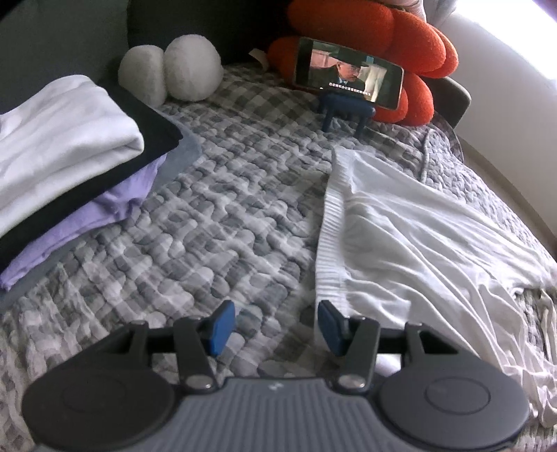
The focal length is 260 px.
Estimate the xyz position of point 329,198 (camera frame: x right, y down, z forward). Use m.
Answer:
(0.054, -0.045, 0.251)

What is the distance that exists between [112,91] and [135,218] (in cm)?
15.8

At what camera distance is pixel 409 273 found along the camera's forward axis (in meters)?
0.20

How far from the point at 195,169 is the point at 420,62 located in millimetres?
416

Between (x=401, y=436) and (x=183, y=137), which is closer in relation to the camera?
(x=401, y=436)

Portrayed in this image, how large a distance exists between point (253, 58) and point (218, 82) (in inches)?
8.21

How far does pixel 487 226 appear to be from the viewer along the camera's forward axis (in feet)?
0.93

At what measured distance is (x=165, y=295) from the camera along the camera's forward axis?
17.4cm

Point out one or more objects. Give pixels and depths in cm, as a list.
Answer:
- puckered checked quilt (209, 216): 22.3 cm
- phone (348, 73): 29.9 cm

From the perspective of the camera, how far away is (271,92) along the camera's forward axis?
0.35 metres

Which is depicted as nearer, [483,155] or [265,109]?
[265,109]

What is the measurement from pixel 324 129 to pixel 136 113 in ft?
0.83

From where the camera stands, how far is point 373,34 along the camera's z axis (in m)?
0.30

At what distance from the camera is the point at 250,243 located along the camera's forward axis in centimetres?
21.4

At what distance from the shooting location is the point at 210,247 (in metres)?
0.20

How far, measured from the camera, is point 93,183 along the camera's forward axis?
155mm

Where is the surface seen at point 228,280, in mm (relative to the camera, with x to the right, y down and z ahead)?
(-34, 27, 191)

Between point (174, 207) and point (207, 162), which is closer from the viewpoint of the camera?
point (174, 207)
